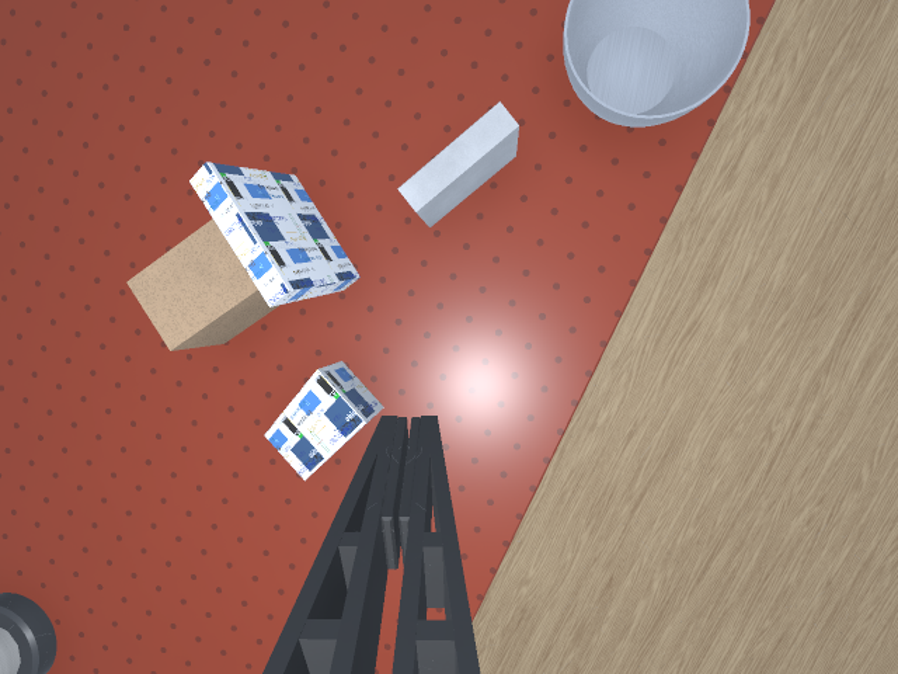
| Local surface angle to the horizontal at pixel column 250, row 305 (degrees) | 89 |
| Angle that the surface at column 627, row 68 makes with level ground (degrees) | 0 |
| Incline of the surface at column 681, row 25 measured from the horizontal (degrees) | 56 |
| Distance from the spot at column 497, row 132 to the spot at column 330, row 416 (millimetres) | 229 |
